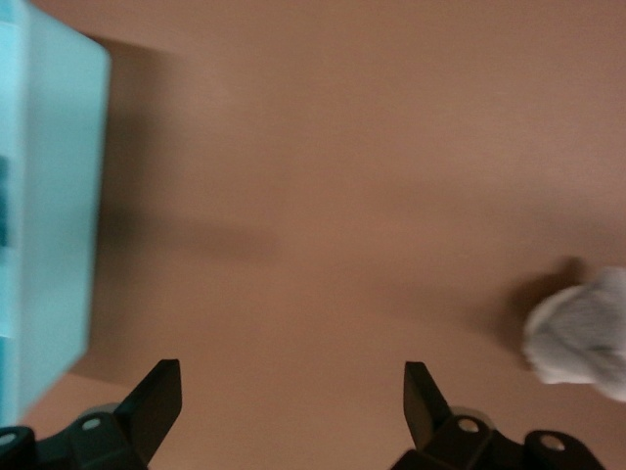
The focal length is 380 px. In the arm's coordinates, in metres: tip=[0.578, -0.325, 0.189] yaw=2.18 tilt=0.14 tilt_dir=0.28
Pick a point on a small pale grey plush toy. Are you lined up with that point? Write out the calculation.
Small pale grey plush toy: at (574, 332)
Going straight down, the gripper lands at: (313, 261)
Offset right in the image: about 0.219 m
Offset up in the image: about -0.053 m
Image right, in the arm's axes = (cos(yaw), sin(yaw)) = (cos(2.18), sin(2.18)) = (-0.572, 0.820)
Image up, in the arm's axes = (-sin(yaw), cos(yaw)) = (-0.820, -0.572)
Move = offset right * image right + offset up * image up = 0.219 * (-0.572, 0.820) + (-0.053) * (-0.820, -0.572) = (-0.082, 0.210) m
Target = tip + move = (0.578, -0.325) + (-0.082, 0.210) = (0.496, -0.115) m
Distance to move = sqrt((-0.082)^2 + 0.210^2) = 0.225 m
Lined up (within 0.02 m)? 0.225 >= 0.02, so no
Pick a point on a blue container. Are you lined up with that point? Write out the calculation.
Blue container: at (53, 69)
Going straight down, the gripper lands at: (313, 261)
Offset right in the image: about -0.167 m
Offset up in the image: about 0.157 m
Image right, in the arm's axes = (cos(yaw), sin(yaw)) = (cos(2.18), sin(2.18)) = (-0.572, 0.820)
Image up, in the arm's axes = (-sin(yaw), cos(yaw)) = (-0.820, -0.572)
Move = offset right * image right + offset up * image up = -0.167 * (-0.572, 0.820) + 0.157 * (-0.820, -0.572) = (-0.033, -0.227) m
Target = tip + move = (0.578, -0.325) + (-0.033, -0.227) = (0.545, -0.552) m
Distance to move = sqrt((-0.033)^2 + (-0.227)^2) = 0.229 m
Lined up (within 0.02 m)? 0.229 >= 0.02, so no
